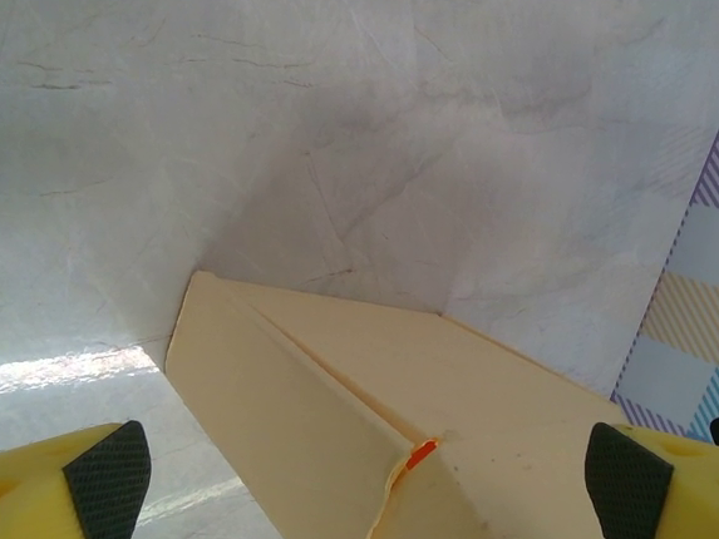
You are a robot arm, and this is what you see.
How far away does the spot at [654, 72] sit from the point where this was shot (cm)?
Approx. 35.3 cm
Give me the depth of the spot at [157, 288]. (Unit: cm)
Approx. 16.0 cm
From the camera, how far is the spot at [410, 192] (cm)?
Approx. 22.4 cm
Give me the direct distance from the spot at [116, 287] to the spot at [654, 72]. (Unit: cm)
Approx. 38.4 cm
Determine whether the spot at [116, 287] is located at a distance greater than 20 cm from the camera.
No
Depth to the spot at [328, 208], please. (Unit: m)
Approx. 0.195 m
